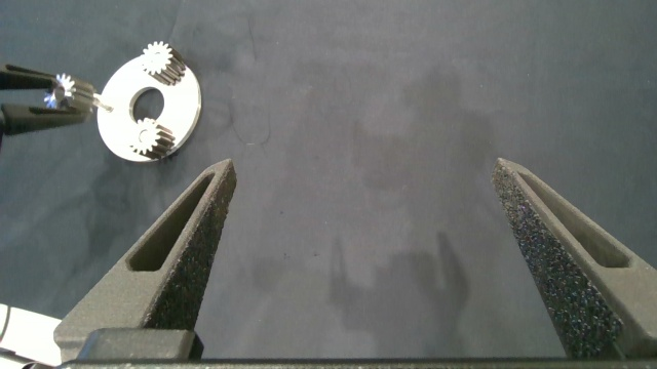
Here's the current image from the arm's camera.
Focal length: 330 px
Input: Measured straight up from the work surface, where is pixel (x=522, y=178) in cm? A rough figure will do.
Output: 23
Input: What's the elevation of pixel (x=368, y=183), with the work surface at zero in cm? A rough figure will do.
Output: 0
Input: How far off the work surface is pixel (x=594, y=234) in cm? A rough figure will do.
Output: 25
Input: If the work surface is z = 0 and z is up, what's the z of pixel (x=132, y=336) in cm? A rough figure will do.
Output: 29
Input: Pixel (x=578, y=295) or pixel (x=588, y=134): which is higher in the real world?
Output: pixel (x=578, y=295)
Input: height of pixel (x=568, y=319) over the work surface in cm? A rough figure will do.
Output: 25
